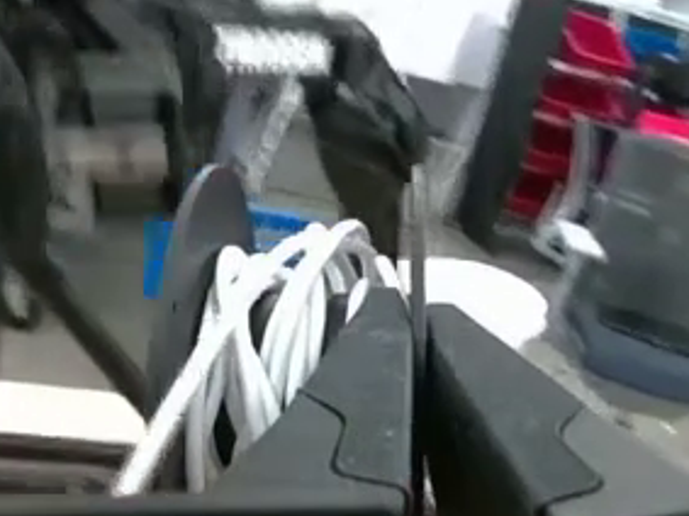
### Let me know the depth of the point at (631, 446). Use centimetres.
It's 6.6 centimetres away.

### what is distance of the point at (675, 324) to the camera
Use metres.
It's about 2.475 metres away.

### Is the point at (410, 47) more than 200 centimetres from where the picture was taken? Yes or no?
Yes

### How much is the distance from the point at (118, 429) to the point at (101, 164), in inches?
Best guess: 22.5 inches.

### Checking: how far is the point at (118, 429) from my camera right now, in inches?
Somewhere near 30.5 inches.

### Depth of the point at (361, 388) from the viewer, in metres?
I'd estimate 0.076 metres.

